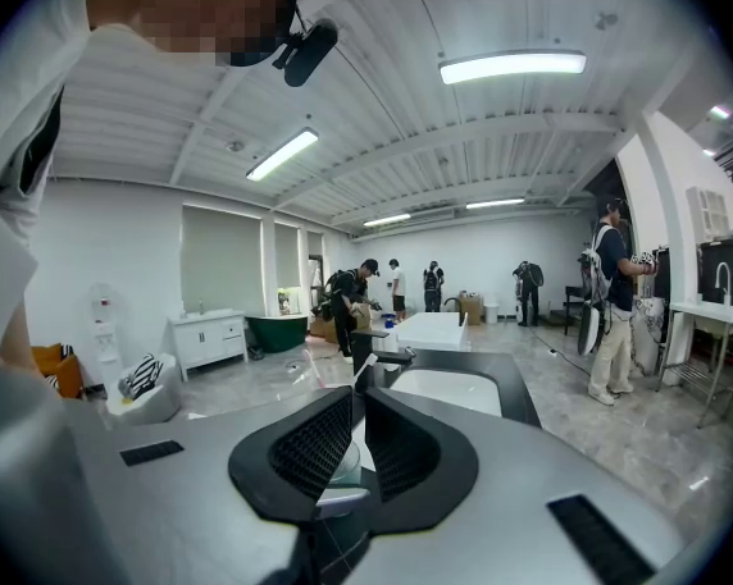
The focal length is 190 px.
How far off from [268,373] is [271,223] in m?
2.859

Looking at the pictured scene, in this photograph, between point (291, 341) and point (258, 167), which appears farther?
point (291, 341)

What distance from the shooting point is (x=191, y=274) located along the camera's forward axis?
7.614 feet

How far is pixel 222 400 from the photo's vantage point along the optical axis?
5.020ft

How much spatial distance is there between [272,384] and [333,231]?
3.901 m

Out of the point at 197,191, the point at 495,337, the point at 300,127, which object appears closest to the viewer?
the point at 300,127

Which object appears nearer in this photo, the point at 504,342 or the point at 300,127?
the point at 300,127

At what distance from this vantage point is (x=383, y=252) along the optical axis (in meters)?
4.957

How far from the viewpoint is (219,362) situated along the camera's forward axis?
241.8 centimetres

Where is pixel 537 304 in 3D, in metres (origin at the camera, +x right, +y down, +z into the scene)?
(3.390, 0.229, 3.133)

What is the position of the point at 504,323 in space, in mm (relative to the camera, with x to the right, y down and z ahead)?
(2963, 660, 3660)

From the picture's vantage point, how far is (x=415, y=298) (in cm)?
482.3

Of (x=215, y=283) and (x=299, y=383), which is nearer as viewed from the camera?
(x=299, y=383)

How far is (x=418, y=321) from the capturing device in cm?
226.7

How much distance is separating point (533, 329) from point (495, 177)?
2.900 metres

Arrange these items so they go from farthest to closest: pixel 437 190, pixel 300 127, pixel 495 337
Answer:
1. pixel 437 190
2. pixel 495 337
3. pixel 300 127

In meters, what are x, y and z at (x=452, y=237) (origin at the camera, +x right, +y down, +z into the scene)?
(2.028, -1.287, 4.243)

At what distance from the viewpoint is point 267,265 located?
3510 millimetres

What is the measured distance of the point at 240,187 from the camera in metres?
2.706

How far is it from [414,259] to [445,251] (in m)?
0.761

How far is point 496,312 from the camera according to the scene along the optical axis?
12.550 feet

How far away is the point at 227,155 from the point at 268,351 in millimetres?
3038

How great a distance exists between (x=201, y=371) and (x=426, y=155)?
443.1 centimetres
